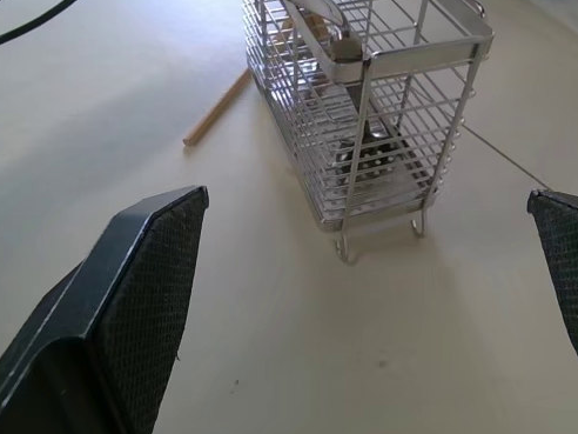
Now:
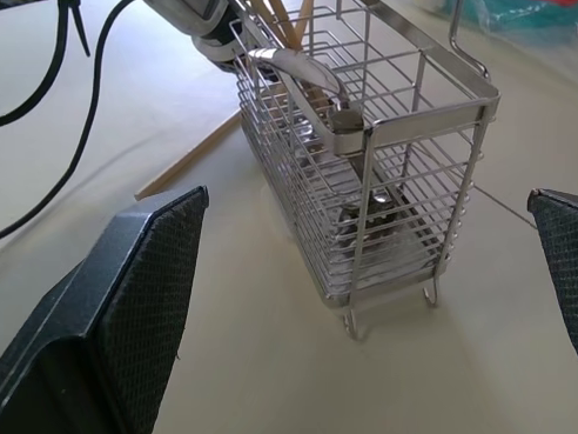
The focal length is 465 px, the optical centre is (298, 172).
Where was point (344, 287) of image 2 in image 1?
[338, 213]
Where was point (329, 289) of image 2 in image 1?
[324, 215]
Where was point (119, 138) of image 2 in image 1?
[127, 68]
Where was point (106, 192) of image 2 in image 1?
[115, 120]
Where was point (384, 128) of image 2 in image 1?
[382, 60]
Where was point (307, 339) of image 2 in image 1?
[302, 259]
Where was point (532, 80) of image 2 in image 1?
[537, 29]
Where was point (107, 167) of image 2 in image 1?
[116, 96]
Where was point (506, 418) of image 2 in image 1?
[476, 332]
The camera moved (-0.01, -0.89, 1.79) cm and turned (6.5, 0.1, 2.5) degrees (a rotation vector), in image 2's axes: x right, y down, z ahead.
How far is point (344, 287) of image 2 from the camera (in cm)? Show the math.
Match in image 1: (338, 213)
Lens distortion: small
With the camera's turn undone = (338, 213) rotated by (-6.5, -0.1, -2.5) degrees = (341, 265)
Parallax in y = 265 - 287 = -22 px
Pixels from centre = 265 - 172 = 93 px
Depth = (focal length · move down - pixels from centre · move ahead) / parallax = (465 · (-0.89) - 93 · 1.79) / (-22) = (-413.85 - 166.47) / (-22) = -580.32 / (-22) = 26.4 cm
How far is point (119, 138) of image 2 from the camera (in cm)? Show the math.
Match in image 1: (127, 68)
Lens distortion: small
With the camera's turn undone = (127, 68) rotated by (-6.5, -0.1, -2.5) degrees = (126, 130)
Parallax in y = 130 - 138 = -8 px, too small to triangulate
Depth ≈ 42.2 cm
